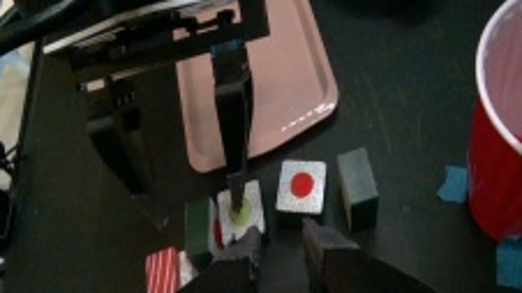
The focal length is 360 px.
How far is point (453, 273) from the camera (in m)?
0.270
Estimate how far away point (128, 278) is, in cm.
33.2
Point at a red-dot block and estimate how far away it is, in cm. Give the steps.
Pixel: (301, 190)
Edge pixels: (279, 191), (325, 195)
Size in the image = sqrt((325 - 279)^2 + (195 - 191)^2) = 46 px
Physical size ≈ 3.8 cm
Distance from the camera = focal length * physical size / size in the image = 360 * 3.8 / 46 = 29.7 cm
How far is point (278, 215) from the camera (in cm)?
30.2
